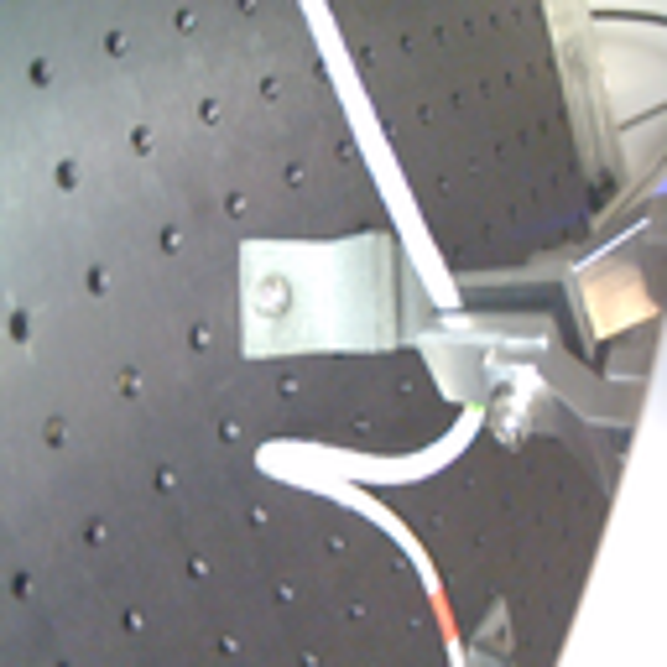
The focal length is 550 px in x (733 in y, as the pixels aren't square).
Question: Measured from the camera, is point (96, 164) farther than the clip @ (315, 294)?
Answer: No

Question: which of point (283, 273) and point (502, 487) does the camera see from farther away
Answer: In terms of distance to the camera, between point (283, 273) and point (502, 487) the larger belongs to point (502, 487).

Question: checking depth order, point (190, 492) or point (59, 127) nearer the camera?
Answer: Of point (190, 492) and point (59, 127), the camera is closer to point (59, 127).

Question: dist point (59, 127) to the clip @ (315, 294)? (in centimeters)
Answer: Between point (59, 127) and the clip @ (315, 294), the distance is 9.3 centimetres.

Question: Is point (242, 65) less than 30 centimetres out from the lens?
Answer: Yes

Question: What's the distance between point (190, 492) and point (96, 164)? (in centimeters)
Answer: Point (190, 492) and point (96, 164) sit about 7.9 centimetres from each other.

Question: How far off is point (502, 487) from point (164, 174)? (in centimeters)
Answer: The distance from point (164, 174) to point (502, 487) is 19.3 centimetres.

